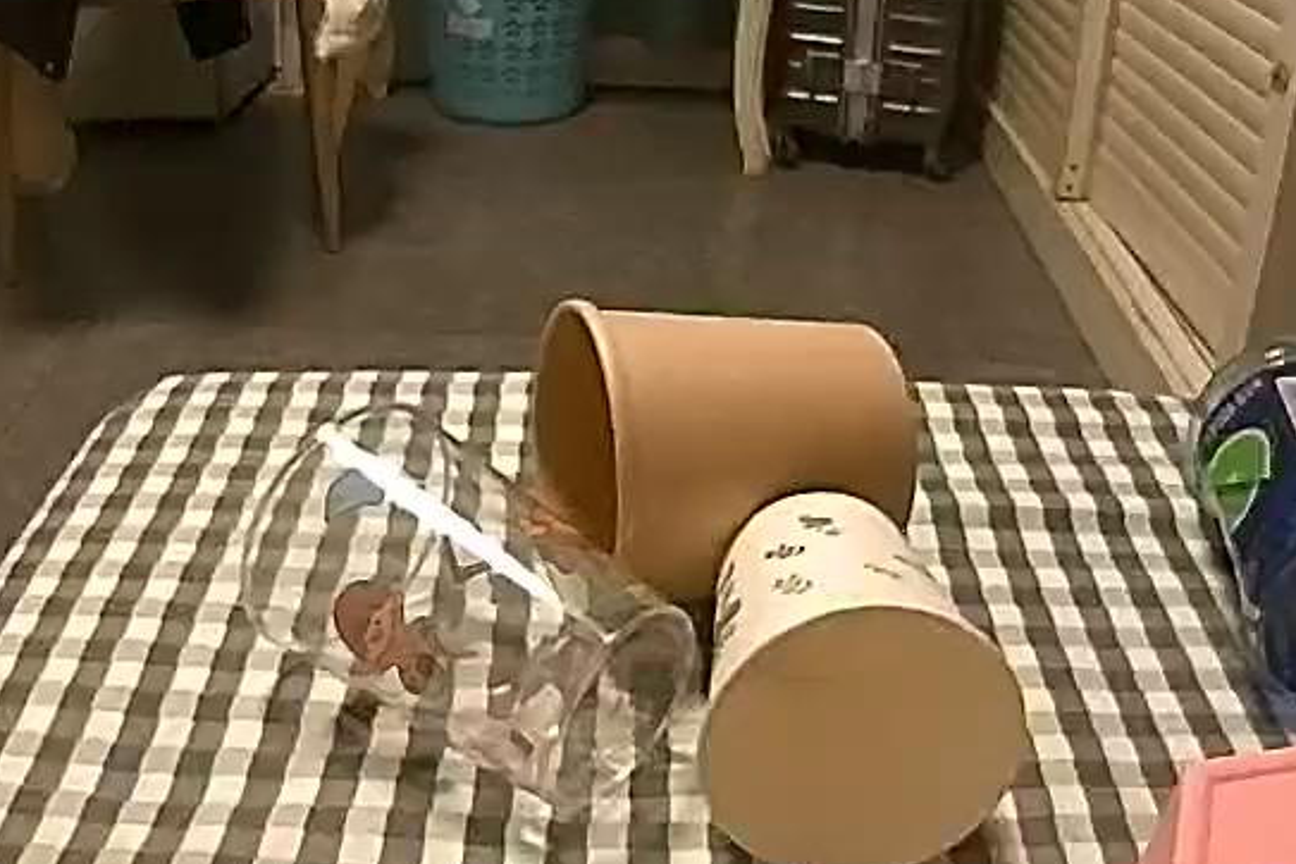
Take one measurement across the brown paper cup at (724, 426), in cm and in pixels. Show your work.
Real size ≈ 7.6 cm
Edge pixels: (710, 599), (734, 318)
Size in pixels = √((734 - 710)² + (599 - 318)²) = 282 px
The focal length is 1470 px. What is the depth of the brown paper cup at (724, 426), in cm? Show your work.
Distance = focal length × real size / size in pixels = 1470 × 7.6 / 282 = 39.6 cm
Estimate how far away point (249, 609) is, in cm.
37.8
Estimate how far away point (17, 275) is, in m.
1.87
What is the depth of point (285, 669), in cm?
38.8
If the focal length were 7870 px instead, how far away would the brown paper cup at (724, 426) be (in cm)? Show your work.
Distance = focal length × real size / size in pixels = 7870 × 7.6 / 282 = 212.1 cm
